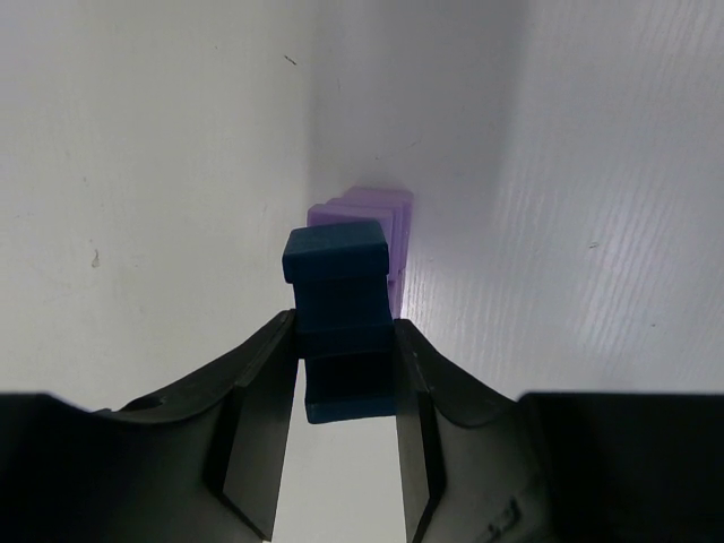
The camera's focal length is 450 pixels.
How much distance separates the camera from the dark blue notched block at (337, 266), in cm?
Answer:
12.7 cm.
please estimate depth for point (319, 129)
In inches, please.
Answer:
8.0 in.
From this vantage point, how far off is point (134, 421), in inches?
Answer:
1.7 in.
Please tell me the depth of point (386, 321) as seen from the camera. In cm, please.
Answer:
13.4 cm.
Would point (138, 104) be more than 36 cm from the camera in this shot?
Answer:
No.
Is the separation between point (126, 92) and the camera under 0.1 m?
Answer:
No.
